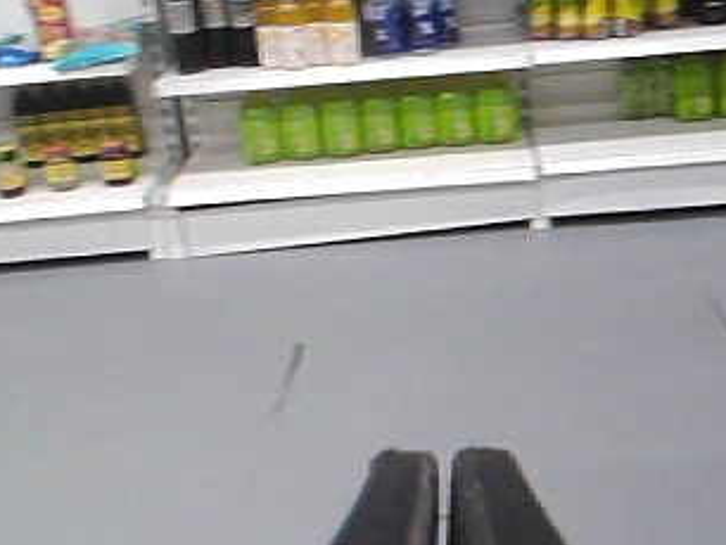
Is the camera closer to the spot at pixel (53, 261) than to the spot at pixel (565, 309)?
no
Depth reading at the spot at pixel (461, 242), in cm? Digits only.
280
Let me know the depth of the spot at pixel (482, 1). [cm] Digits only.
302
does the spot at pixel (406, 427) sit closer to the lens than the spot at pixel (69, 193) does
yes
